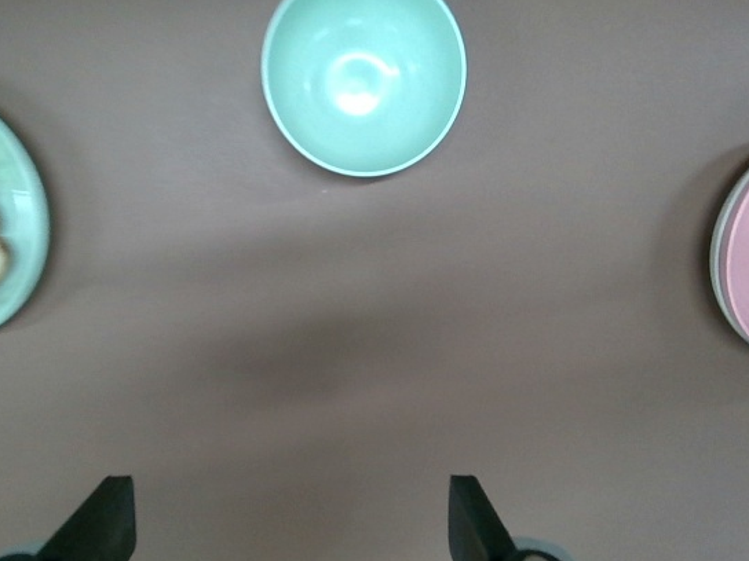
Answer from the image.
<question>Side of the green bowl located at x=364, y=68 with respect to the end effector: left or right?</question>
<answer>right</answer>
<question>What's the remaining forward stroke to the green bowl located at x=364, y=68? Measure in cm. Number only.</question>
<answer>24.2</answer>
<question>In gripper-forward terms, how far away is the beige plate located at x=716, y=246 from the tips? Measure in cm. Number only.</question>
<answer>26.8</answer>
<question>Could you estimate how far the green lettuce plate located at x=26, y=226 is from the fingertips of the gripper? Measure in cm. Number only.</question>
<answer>33.0</answer>
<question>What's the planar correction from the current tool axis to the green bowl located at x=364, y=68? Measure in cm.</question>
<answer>right: 3.7 / up: 20.1</answer>
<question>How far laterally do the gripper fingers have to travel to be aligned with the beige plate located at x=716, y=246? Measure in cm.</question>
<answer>right: 32.3</answer>
